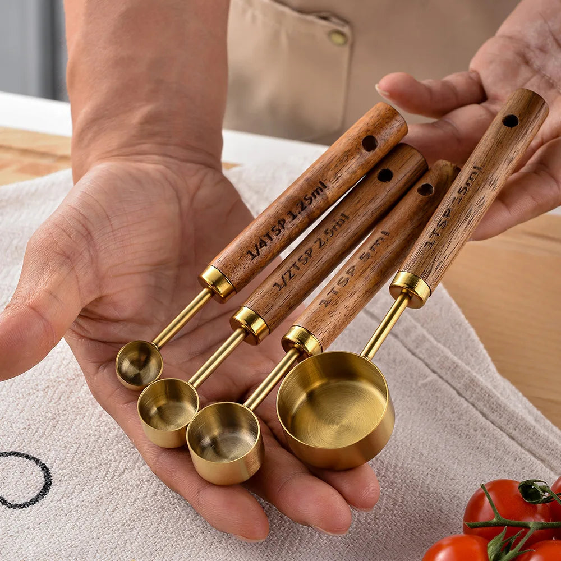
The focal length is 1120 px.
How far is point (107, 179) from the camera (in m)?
0.430
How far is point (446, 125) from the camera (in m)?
0.508
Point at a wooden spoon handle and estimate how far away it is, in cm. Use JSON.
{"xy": [476, 187], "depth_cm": 42.6}
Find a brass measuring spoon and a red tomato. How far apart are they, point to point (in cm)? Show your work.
Brass measuring spoon: at (349, 381), depth ≈ 39.4 cm
Red tomato: at (507, 510), depth ≈ 37.5 cm
Gap in the image plane ≈ 6.6 cm
Depth gap = 39.4 - 37.5 = 1.9 cm
Distance = √(gap in the image plane² + depth gap²) = √(6.6² + 1.9²) = 6.9 cm
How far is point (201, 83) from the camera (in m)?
0.522
